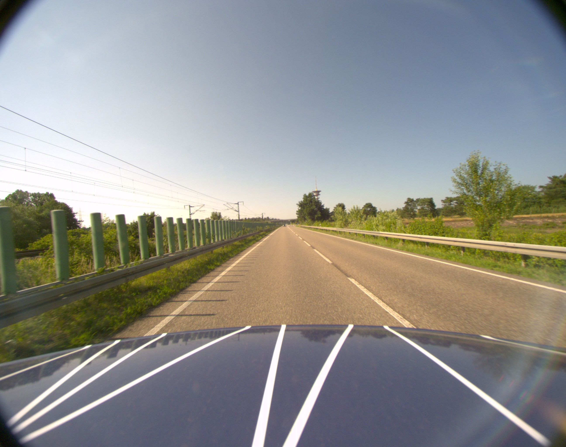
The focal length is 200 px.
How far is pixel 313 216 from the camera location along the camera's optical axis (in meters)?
66.0

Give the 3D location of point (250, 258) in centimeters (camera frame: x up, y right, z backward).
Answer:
(-162, -167, -992)

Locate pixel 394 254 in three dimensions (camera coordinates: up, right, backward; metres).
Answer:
(-1.39, 5.25, -9.46)

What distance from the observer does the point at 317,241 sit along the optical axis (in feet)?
54.6

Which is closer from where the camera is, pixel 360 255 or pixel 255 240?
pixel 360 255

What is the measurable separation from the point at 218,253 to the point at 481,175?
13.5 metres

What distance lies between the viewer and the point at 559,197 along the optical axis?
71.9 m

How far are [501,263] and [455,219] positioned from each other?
228ft

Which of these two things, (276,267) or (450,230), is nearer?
(276,267)

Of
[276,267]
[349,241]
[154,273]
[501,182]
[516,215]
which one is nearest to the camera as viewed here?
[154,273]

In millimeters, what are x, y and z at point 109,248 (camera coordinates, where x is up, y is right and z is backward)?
(-881, -6771, -7704)

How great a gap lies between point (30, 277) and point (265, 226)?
3386 cm

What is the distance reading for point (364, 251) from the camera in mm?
10501

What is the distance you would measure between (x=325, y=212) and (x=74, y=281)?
65.6 metres

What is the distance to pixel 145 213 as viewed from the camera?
56978 millimetres

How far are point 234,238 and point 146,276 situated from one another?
9610 millimetres

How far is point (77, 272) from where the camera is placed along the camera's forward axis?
20.1 feet

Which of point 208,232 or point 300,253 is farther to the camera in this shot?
point 300,253

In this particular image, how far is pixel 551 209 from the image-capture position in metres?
58.9

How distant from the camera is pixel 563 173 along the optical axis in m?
74.0

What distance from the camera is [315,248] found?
12.6 metres

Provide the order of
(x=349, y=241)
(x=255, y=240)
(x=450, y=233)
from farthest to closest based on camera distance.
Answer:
1. (x=255, y=240)
2. (x=349, y=241)
3. (x=450, y=233)

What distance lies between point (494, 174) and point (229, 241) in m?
14.7
